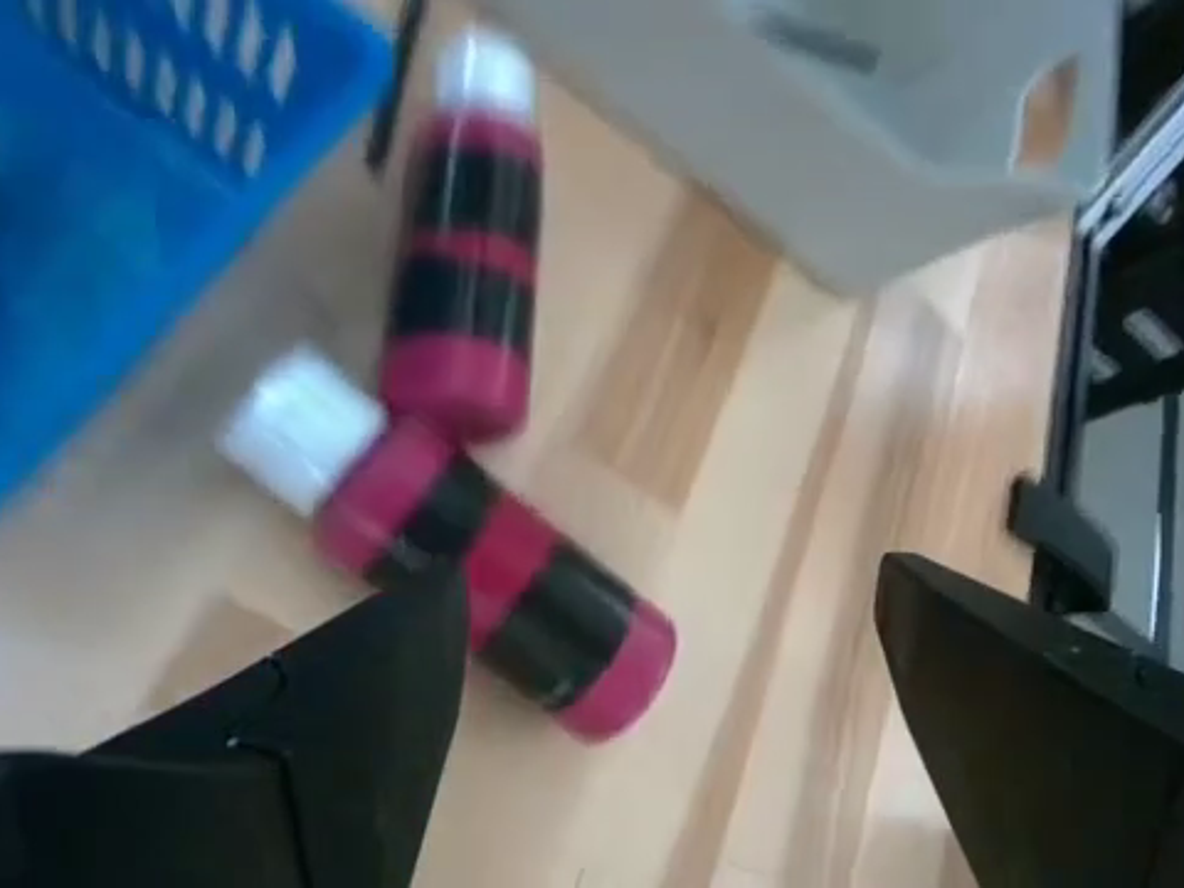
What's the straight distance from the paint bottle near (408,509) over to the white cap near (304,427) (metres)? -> ~0.024 metres.
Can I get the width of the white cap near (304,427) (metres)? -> ~0.023 metres.
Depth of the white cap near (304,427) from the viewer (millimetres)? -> ~147 millimetres.
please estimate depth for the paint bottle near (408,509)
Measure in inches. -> ~5.9 inches.
